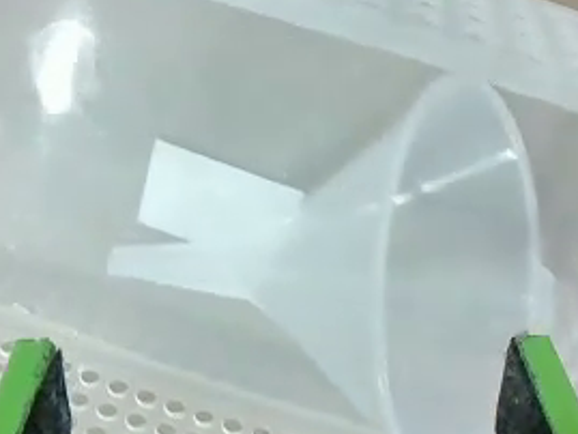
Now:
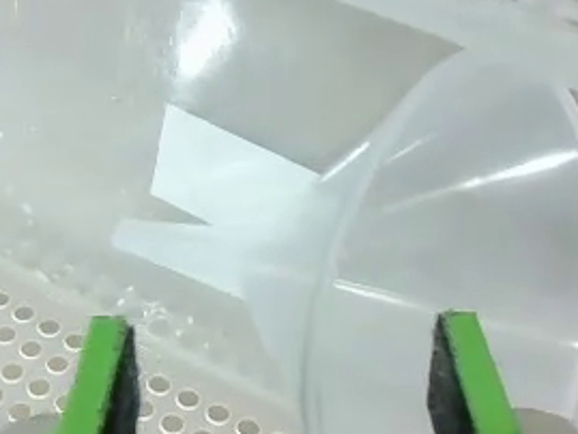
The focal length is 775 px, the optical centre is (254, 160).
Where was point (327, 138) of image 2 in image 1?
[300, 158]
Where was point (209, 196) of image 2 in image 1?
[192, 218]
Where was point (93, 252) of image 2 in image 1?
[76, 281]
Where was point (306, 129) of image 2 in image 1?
[281, 152]
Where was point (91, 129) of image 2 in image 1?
[78, 168]
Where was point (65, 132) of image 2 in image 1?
[52, 172]
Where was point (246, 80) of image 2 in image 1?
[228, 114]
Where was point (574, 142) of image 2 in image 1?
[508, 143]
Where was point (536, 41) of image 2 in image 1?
[522, 71]
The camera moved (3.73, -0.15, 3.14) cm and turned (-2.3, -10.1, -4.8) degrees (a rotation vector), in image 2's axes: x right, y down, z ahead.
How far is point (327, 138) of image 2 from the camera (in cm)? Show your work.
Match in image 1: (300, 158)
Lens distortion: small
Corrected for the turn = (300, 158) rotated by (2.3, 10.1, 4.8) degrees = (441, 136)
Shift in x = 441 - 327 = 114 px
Pixels from centre = 441 - 254 = 187 px
Depth = (focal length * move right - pixels from centre * move ahead) / shift = (775 * 3.73 - 187 * 3.14) / 114 = (2890.75 - 587.18) / 114 = 2303.57 / 114 = 20.2 cm
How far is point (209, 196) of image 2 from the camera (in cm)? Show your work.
Match in image 1: (192, 218)
Lens distortion: small
Corrected for the turn = (192, 218) rotated by (2.3, 10.1, 4.8) degrees = (325, 187)
Shift in x = 325 - 209 = 116 px
Pixels from centre = 325 - 254 = 71 px
Depth = (focal length * move right - pixels from centre * move ahead) / shift = (775 * 3.73 - 71 * 3.14) / 116 = (2890.75 - 222.94) / 116 = 2667.81 / 116 = 23.0 cm
